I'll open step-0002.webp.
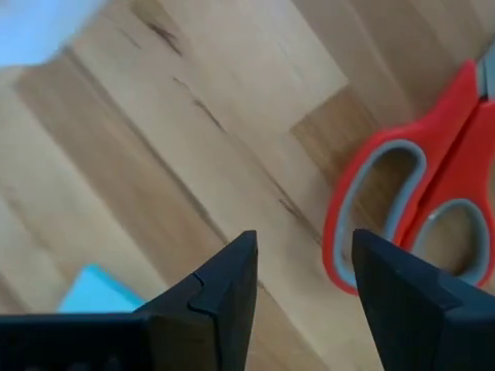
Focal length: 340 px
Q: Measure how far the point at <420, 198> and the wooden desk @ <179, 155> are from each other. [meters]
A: Around 0.109 m.
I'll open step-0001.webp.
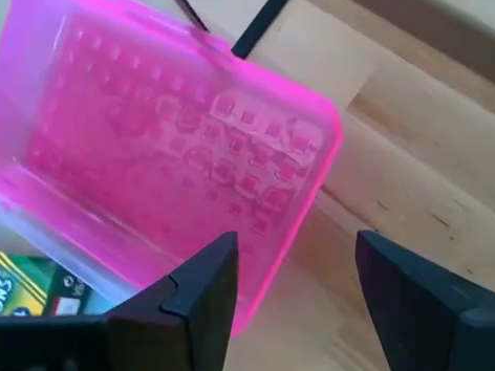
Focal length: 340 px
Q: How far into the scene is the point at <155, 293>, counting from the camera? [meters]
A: Roughly 0.067 m.
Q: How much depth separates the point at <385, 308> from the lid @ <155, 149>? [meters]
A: Looks like 0.142 m.
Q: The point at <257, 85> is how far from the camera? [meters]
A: About 0.211 m from the camera.
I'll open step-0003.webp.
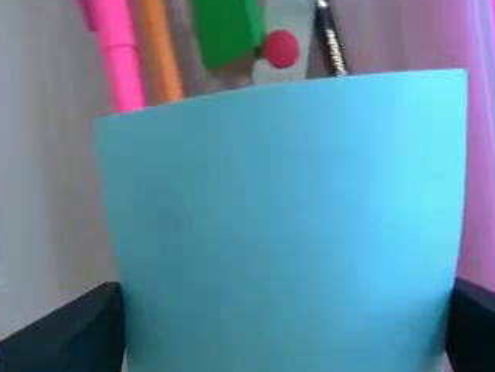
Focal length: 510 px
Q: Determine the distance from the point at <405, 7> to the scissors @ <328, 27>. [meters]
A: I'd say 0.025 m.
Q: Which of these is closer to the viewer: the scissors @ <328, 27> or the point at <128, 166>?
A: The closer one is the point at <128, 166>.
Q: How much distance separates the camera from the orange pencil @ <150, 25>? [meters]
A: Somewhere near 0.151 m.
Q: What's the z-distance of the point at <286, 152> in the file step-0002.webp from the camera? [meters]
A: 0.147 m, roughly.
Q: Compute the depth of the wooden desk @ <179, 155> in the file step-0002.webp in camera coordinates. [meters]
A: That's 0.161 m.
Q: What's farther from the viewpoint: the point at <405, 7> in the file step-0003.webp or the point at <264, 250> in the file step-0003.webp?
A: Farther: the point at <405, 7> in the file step-0003.webp
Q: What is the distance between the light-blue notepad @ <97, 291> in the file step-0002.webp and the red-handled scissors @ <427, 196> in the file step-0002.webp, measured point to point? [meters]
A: I'd say 0.174 m.
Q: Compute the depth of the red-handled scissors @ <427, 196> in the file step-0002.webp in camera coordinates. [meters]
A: Estimated at 0.132 m.
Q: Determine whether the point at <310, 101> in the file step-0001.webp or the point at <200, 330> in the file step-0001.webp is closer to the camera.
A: Closer: the point at <200, 330> in the file step-0001.webp
